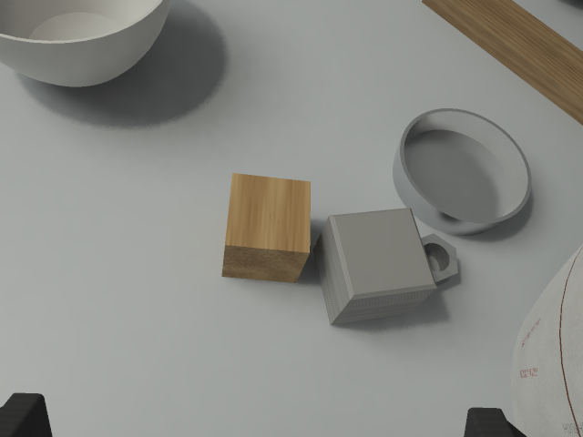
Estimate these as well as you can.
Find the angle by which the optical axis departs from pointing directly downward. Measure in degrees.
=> 30
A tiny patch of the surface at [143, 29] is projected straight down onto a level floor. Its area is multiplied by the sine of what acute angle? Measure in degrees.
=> 6
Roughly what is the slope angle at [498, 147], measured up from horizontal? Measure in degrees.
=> 83
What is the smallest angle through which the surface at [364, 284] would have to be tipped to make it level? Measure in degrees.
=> 0
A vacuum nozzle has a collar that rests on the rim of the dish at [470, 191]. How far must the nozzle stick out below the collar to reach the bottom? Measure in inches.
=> 0.5
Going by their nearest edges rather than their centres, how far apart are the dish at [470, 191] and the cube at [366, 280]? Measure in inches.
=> 0.7
